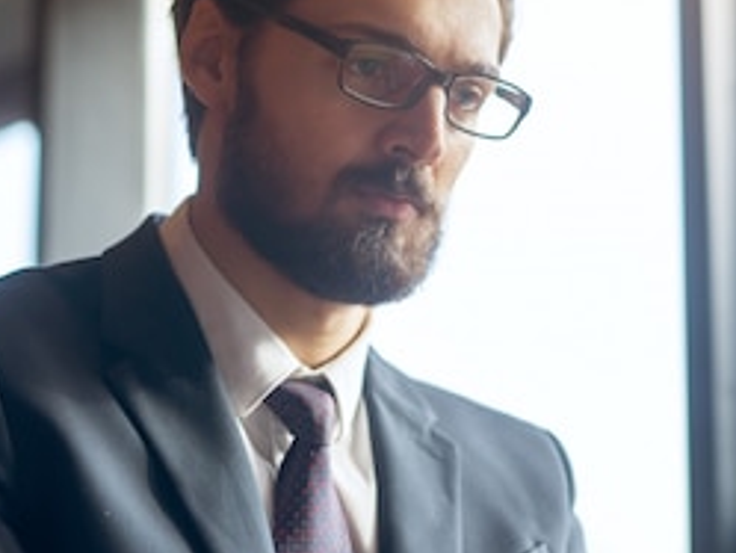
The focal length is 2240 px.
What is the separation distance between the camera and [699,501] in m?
2.58

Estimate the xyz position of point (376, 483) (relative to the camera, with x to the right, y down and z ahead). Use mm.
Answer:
(6, 154, 1669)

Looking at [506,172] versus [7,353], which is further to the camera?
[506,172]

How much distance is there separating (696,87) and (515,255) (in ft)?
1.57

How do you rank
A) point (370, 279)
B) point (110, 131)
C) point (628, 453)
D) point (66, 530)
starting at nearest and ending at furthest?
point (66, 530), point (370, 279), point (628, 453), point (110, 131)

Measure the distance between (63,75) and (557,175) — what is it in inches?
45.0

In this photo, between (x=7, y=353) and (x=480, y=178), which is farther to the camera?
(x=480, y=178)

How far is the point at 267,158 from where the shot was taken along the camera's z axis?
1.74 m

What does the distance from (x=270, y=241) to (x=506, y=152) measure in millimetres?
1416

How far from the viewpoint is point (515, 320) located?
3.07 metres

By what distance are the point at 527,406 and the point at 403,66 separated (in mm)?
1389

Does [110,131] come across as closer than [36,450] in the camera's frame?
No

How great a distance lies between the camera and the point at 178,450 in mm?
1514

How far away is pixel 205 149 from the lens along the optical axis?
183 cm

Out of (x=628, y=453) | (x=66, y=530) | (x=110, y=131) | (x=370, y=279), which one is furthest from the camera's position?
(x=110, y=131)

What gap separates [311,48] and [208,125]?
14 centimetres

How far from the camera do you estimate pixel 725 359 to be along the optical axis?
2605mm

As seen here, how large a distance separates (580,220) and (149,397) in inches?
59.3

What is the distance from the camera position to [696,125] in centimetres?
268

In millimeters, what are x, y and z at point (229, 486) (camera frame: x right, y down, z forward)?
(-93, 141, 1509)

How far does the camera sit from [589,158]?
2.98 meters

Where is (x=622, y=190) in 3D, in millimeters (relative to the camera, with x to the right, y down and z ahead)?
(333, -113, 2926)

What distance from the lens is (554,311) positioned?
301 cm
